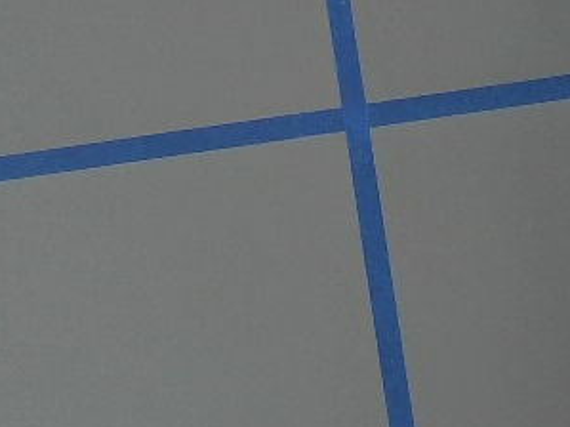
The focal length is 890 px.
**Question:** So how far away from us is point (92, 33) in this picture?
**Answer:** Looks like 36.1 cm.

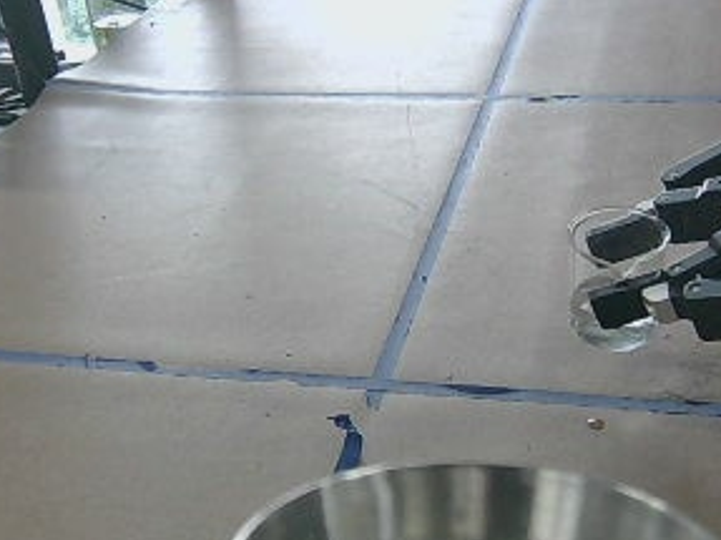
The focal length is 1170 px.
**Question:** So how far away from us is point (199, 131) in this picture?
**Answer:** Looks like 95.6 cm.

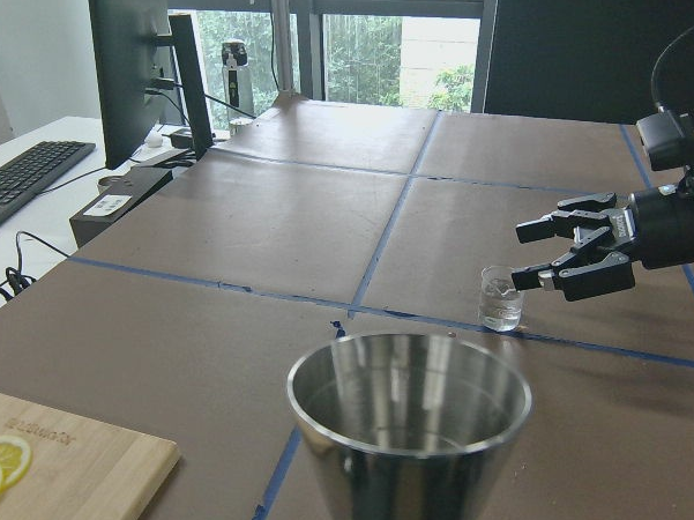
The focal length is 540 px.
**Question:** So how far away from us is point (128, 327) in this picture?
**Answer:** Looks like 60.3 cm.

